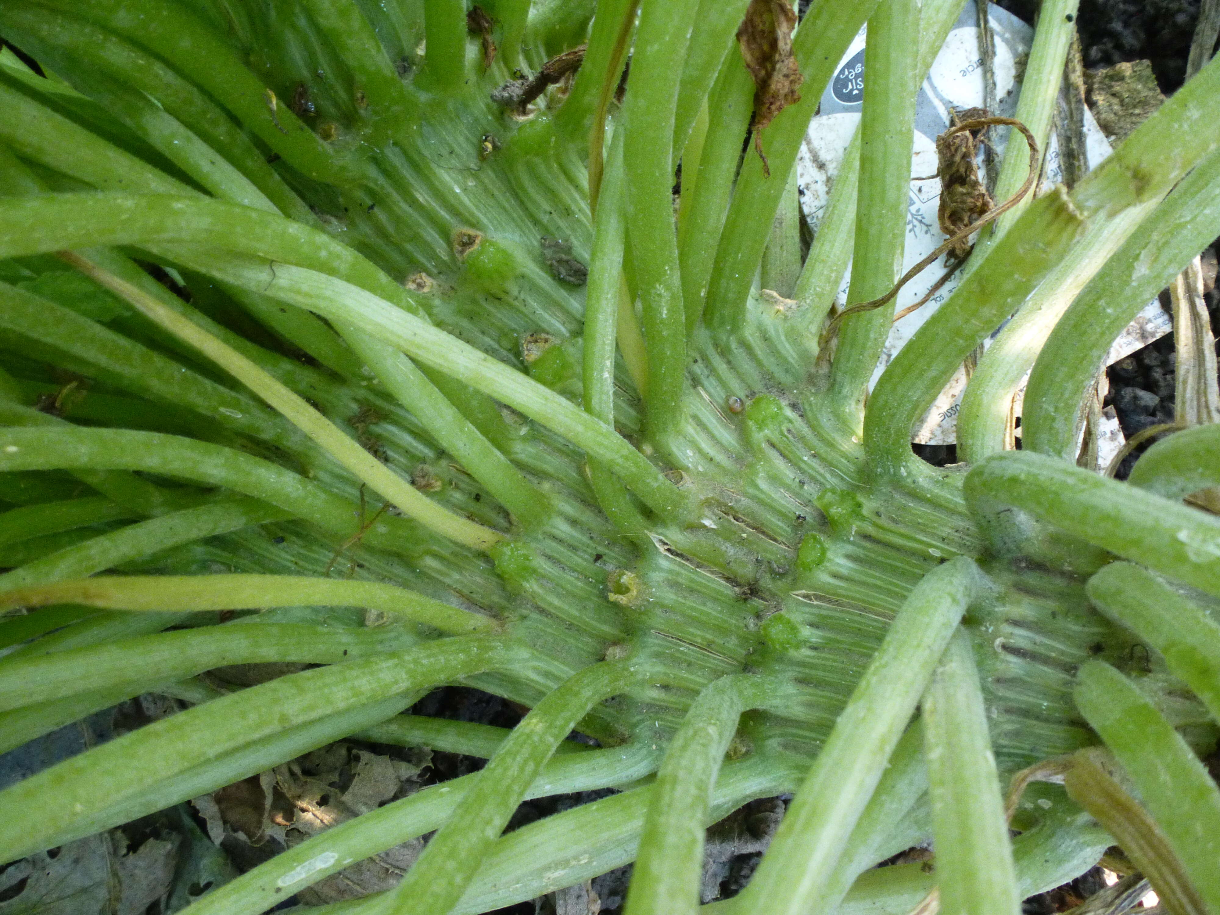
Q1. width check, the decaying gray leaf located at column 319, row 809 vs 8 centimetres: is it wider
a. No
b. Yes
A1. a. No

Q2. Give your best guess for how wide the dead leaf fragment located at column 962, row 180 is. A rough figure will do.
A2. 1 centimetre.

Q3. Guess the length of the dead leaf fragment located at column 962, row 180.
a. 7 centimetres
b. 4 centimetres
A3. b. 4 centimetres

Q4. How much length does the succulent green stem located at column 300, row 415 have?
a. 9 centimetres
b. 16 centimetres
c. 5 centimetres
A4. a. 9 centimetres

